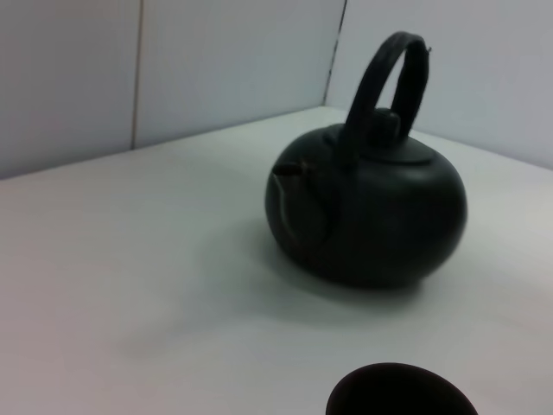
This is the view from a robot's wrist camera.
the surface at (173, 152) distance to camera: 0.526 m
sensor-to-handle at pixel (413, 76) distance: 0.357 m
more distant of the surface at (113, 55) / the surface at (404, 156): The surface at (113, 55)
depth reading for the teapot at pixel (367, 217): 0.305 m
estimated 3D distance, the handle at pixel (413, 76) to the teapot at pixel (367, 217): 0.115 m
Euclidean the lid knob at pixel (386, 121)–the surface at (285, 192): 0.091 m
3D distance between the surface at (327, 43) and the surface at (113, 55): 0.407 m
lens-to-lid knob at pixel (386, 121) distance: 0.330 m
